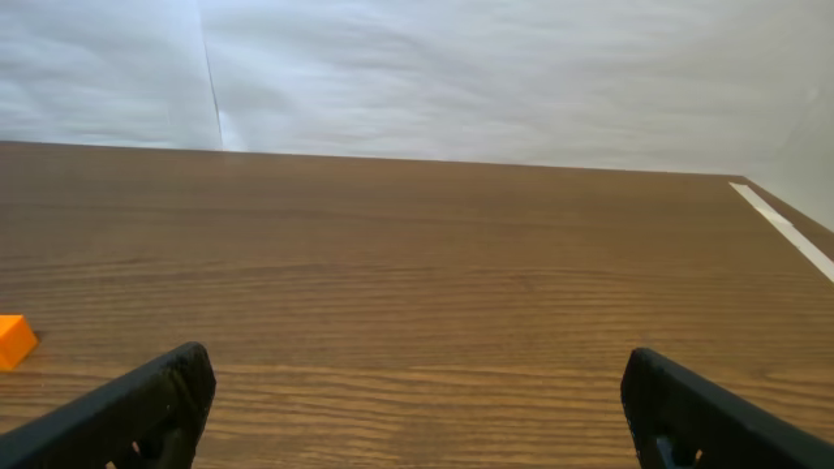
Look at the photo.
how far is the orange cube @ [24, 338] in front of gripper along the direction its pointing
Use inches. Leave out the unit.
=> 5.8
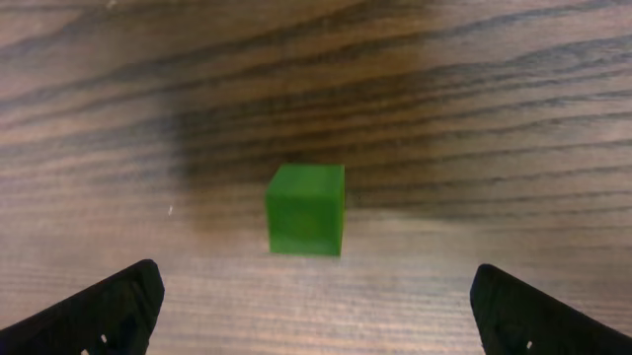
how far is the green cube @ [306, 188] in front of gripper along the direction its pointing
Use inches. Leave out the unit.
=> 0.9
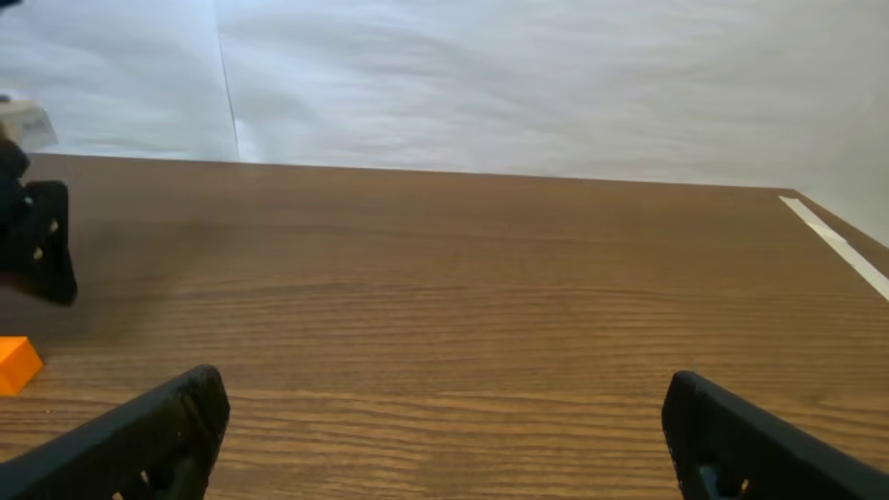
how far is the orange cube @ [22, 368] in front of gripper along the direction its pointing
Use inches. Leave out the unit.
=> 5.6
